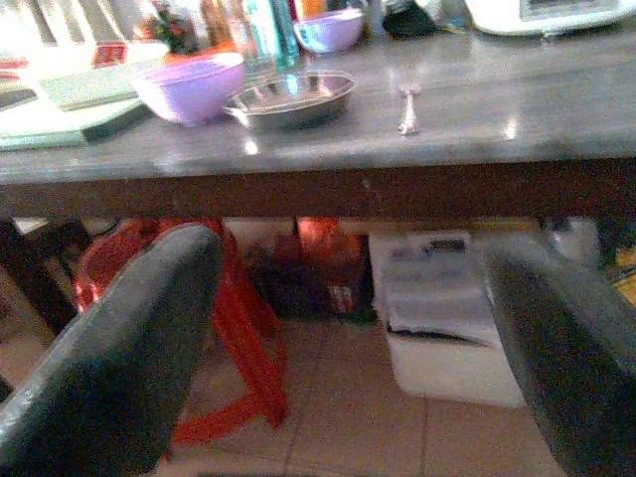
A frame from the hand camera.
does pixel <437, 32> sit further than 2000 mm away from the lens no
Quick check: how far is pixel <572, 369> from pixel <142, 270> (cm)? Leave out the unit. 7.9
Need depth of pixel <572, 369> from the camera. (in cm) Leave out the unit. 6.8
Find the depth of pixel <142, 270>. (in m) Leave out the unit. 0.075
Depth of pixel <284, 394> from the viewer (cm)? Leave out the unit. 99.1
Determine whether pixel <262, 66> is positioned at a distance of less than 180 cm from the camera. yes
